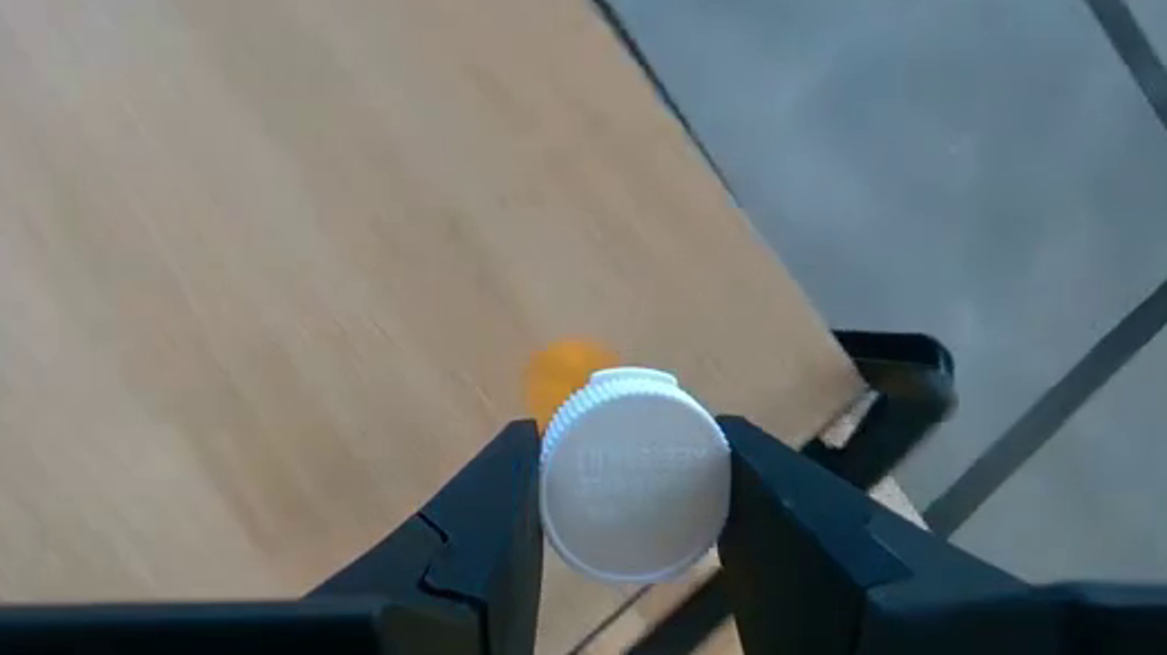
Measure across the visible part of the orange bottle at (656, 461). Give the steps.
True span ≈ 2.4 cm
Endpoints: (539, 461), (729, 461)
Span in pixels = 729 − 539 = 190 px
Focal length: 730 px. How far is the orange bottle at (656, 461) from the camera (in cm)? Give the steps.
Distance from the camera = focal length × true span ÷ span in pixels = 730 × 2.4 ÷ 190 = 9.2 cm
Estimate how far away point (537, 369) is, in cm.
17.9
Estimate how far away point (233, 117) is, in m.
0.164
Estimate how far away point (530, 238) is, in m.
0.178
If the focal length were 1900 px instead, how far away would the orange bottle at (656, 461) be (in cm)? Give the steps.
Distance from the camera = focal length × true span ÷ span in pixels = 1900 × 2.4 ÷ 190 = 24.0 cm
